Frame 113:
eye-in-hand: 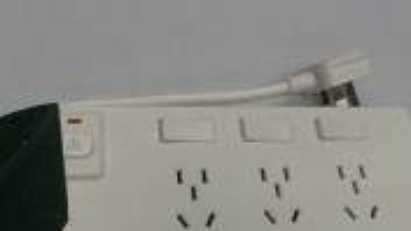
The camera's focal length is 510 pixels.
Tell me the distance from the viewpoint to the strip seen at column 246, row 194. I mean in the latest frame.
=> approx. 25.5 centimeters
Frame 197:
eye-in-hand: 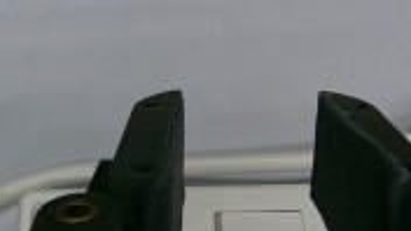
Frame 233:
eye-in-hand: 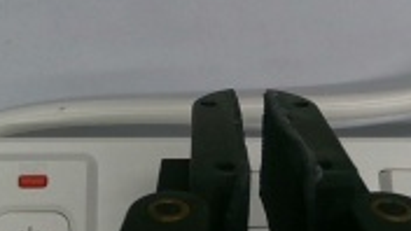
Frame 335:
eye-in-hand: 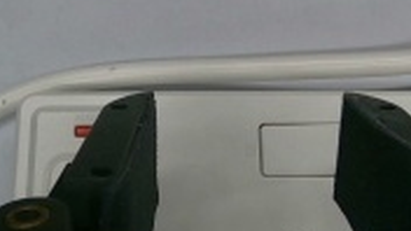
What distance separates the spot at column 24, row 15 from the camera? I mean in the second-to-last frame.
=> approx. 15.9 centimeters
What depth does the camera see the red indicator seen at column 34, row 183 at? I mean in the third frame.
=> approx. 12.1 centimeters
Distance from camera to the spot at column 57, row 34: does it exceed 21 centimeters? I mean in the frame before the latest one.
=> no
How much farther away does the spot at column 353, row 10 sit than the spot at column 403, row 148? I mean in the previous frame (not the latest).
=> approx. 3.8 centimeters
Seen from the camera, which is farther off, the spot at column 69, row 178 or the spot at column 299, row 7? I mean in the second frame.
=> the spot at column 299, row 7
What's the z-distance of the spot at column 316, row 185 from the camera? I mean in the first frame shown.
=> approx. 26.4 centimeters
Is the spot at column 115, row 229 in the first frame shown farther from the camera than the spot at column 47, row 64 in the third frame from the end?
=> yes
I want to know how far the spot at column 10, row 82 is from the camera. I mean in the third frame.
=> approx. 15.3 centimeters
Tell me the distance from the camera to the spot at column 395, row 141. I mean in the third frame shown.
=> approx. 13.3 centimeters
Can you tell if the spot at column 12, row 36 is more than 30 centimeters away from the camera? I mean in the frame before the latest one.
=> no
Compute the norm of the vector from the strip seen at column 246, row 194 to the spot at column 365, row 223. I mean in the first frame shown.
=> approx. 6.4 centimeters
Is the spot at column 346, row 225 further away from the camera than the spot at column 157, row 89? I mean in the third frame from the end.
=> no
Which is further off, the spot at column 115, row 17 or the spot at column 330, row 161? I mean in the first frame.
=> the spot at column 115, row 17
